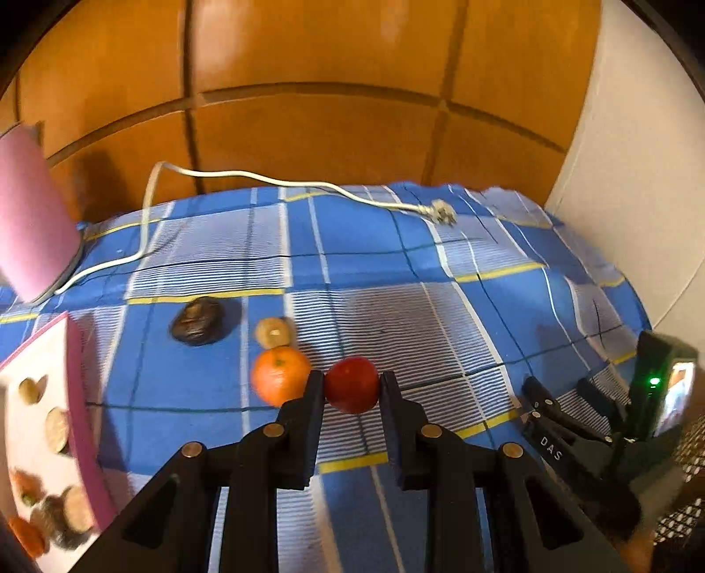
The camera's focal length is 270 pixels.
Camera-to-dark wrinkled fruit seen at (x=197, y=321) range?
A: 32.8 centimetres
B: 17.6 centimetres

B

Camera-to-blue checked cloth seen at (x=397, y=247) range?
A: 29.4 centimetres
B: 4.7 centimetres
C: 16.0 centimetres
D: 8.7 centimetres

A

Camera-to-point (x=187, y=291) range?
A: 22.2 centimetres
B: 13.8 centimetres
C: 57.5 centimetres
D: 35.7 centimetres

A

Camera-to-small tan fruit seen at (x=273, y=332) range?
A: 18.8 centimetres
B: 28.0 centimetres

A

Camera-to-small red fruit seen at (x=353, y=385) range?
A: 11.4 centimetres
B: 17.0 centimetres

A

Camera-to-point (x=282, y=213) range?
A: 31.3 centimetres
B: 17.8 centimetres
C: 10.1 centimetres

A

